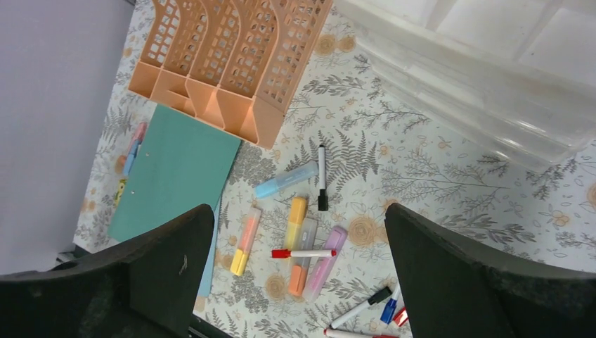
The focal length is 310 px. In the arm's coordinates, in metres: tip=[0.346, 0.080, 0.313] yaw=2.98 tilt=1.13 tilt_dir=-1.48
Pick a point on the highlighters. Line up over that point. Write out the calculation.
Highlighters: at (295, 215)
Going straight down, the gripper lands at: (405, 222)
Gap right in the image ≈ -0.161 m
Gap up in the image ≈ 0.014 m
Image right, in the arm's axes = (cos(yaw), sin(yaw)) = (cos(2.98), sin(2.98)) = (-0.987, 0.161)
Image up, in the arm's axes = (-sin(yaw), cos(yaw)) = (-0.161, -0.987)
Move = gap right * image right + gap up * image up = -0.161 * (-0.987, 0.161) + 0.014 * (-0.161, -0.987) = (0.157, -0.040) m
Goal = tip + move = (0.346, 0.080) + (0.157, -0.040) = (0.503, 0.040) m
Length of the move = sqrt(0.157^2 + (-0.040)^2) = 0.162 m
Lined up already (within 0.02 m)? 0.162 >= 0.02, so no
